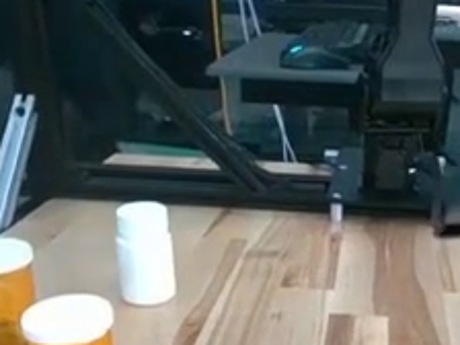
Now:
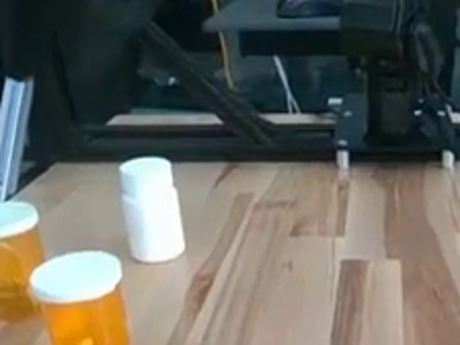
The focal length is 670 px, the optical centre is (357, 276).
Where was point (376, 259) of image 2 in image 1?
[364, 315]
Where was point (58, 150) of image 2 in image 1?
[55, 187]
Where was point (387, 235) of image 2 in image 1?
[376, 290]
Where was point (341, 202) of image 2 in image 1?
[333, 254]
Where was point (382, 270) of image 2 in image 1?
[370, 326]
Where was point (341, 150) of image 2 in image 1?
[335, 203]
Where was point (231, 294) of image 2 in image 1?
[219, 342]
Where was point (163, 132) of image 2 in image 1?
[159, 174]
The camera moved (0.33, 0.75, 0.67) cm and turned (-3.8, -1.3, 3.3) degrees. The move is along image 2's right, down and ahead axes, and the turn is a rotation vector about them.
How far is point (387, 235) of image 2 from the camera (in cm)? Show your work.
Same point in image 1: (376, 290)
Lens distortion: small
Without the rotation = (376, 290) rotated by (3.8, 1.3, -3.3) degrees = (391, 244)
Parallax in y = 244 − 235 = 9 px, too small to triangulate
Depth by eye ≈ 53.7 cm
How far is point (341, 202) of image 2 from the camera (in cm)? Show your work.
Same point in image 1: (333, 254)
Lens distortion: small
Without the rotation = (333, 254) rotated by (3.8, 1.3, -3.3) degrees = (346, 210)
Parallax in y = 210 − 202 = 8 px, too small to triangulate
Depth by eye ≈ 59.9 cm
